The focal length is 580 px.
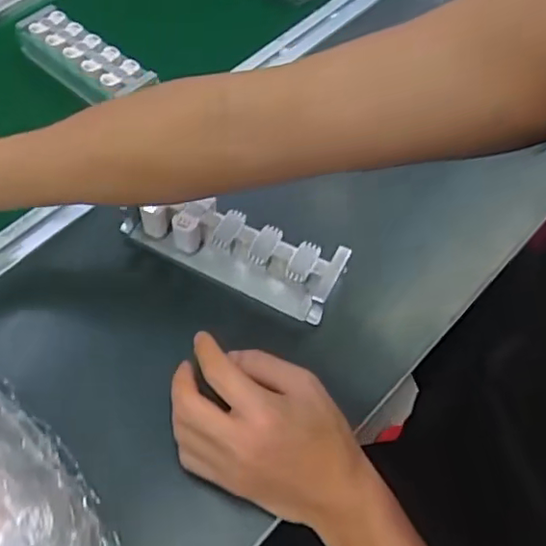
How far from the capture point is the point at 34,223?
0.503 metres

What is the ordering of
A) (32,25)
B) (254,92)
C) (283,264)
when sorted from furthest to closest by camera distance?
1. (32,25)
2. (283,264)
3. (254,92)

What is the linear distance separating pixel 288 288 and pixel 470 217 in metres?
0.168

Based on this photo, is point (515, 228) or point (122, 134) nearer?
point (122, 134)

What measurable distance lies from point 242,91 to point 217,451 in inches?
8.95

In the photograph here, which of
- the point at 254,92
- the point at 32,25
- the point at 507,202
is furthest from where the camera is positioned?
the point at 32,25

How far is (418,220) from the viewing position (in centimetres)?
52.2

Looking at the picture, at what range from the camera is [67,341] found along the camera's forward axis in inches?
19.92

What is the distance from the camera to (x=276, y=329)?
1.767 ft

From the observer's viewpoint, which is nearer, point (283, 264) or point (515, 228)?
point (283, 264)

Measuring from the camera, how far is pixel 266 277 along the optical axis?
485 mm

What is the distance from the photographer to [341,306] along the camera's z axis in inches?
21.24

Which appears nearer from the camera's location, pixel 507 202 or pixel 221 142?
pixel 221 142

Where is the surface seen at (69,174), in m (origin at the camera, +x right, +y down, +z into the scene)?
(-0.147, -0.071, 0.397)

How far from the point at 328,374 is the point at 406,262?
0.120 meters

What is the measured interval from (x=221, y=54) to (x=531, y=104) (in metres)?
0.798

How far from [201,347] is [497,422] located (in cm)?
28.5

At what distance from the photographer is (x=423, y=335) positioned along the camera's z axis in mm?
539

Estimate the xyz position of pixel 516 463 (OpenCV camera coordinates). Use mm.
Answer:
(196, 155, 529)

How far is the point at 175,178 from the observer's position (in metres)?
0.384

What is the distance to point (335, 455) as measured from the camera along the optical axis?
0.370 m

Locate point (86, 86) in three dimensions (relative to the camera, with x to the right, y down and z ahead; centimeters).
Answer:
(-20.0, -20.1, 58.6)

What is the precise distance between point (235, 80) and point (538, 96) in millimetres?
178
